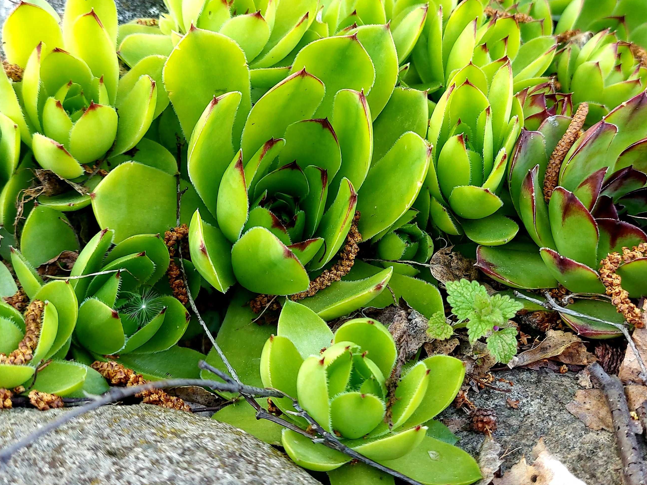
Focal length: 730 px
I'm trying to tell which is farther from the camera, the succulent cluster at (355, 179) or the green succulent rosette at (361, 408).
The succulent cluster.
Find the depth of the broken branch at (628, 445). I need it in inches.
About 9.6 in.
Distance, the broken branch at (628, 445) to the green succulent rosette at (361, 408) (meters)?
About 0.096 m.
